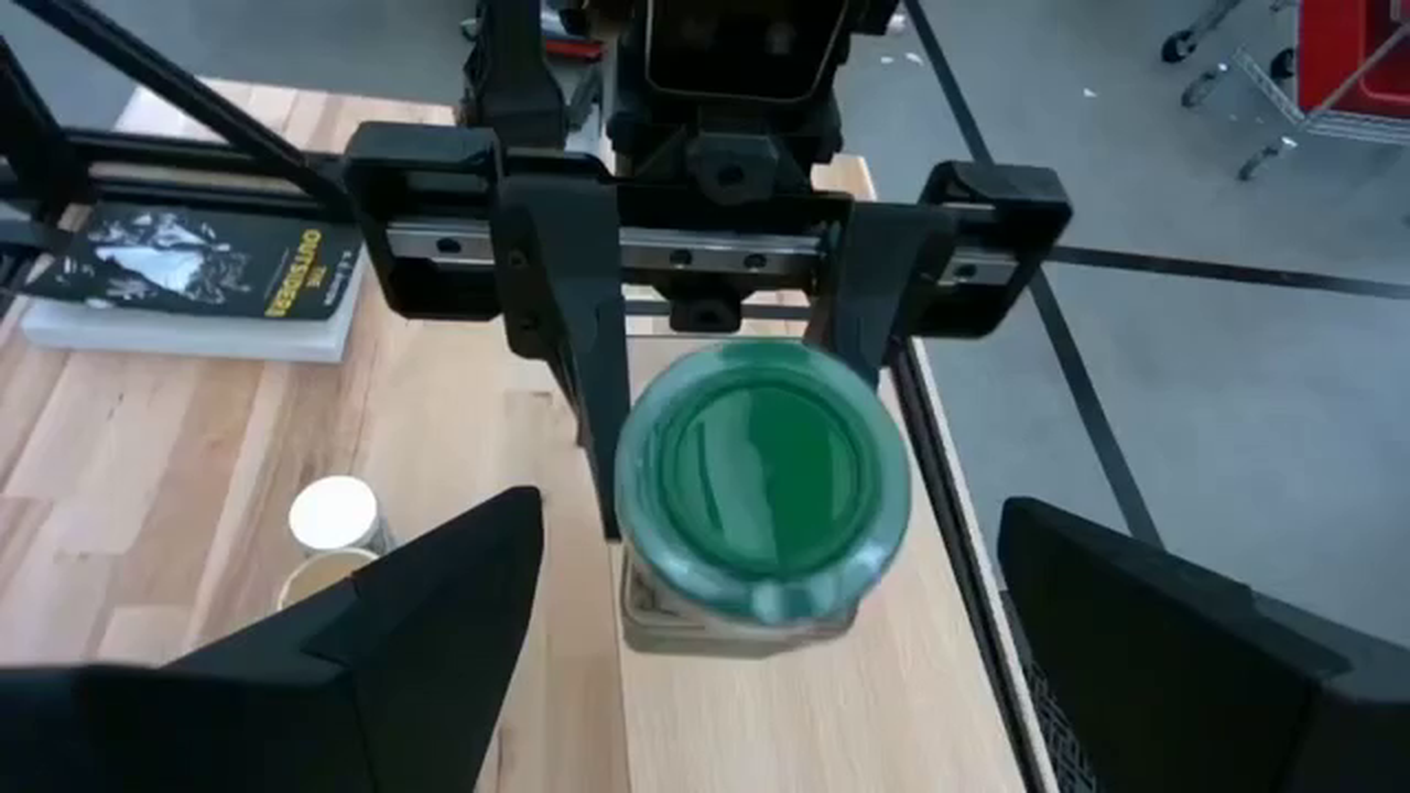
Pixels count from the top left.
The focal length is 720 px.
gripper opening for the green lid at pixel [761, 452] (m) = 0.043
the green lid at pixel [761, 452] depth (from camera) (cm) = 10.8
